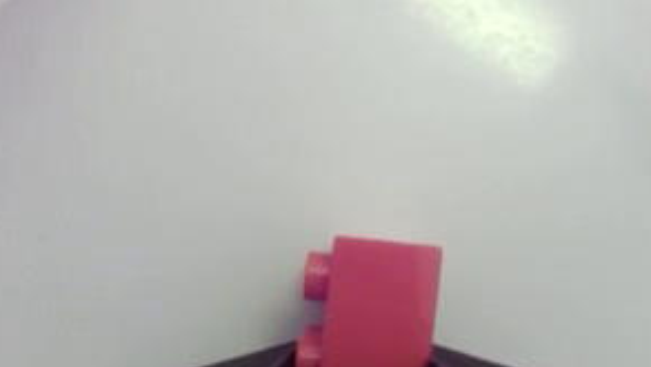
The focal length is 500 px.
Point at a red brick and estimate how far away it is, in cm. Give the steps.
Location: (374, 321)
Opposite edges: (314, 322), (431, 334)
Apparent size = √((431 - 314)² + (334 - 322)²) = 118 px
True size ≈ 2.3 cm
Depth = focal length × true size / apparent size = 500 × 2.3 / 118 = 9.7 cm
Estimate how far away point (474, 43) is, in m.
0.123
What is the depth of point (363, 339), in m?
0.095
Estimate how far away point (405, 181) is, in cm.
12.0
